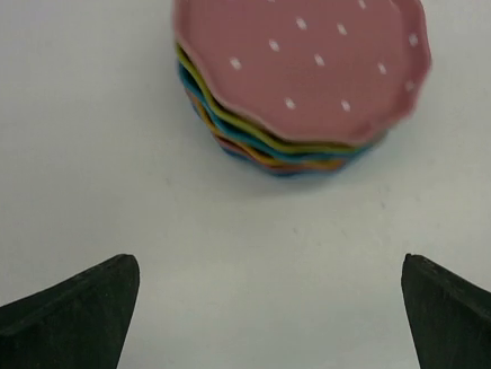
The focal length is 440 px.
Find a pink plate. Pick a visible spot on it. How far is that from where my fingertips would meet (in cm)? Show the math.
Where the fingertips would meet: pixel (268, 264), depth ≈ 14.9 cm
Pink plate: pixel (303, 35), depth ≈ 32.8 cm
Forward = object depth - fingertip depth = 32.8 - 14.9 = 17.9 cm
Right of the fingertips ≈ 1.9 cm
Down from the fingertips ≈ -15.1 cm
Straight-line distance = √(forward² + right² + down²) = √(17.9² + 1.9² + (-15.1)²) = 23.5 cm
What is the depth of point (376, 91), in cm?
33.4
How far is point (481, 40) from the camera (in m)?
0.436
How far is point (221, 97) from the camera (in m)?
0.294
